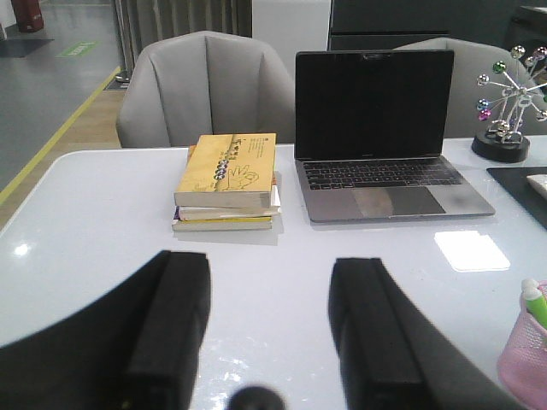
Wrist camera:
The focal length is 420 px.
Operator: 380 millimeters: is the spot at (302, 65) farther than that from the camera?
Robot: Yes
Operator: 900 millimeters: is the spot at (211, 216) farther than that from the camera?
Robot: No
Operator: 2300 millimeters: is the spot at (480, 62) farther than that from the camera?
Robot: No
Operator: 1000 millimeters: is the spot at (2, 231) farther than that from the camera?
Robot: No
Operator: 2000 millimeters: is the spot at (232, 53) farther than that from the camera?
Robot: No
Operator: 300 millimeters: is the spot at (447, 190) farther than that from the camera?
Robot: Yes
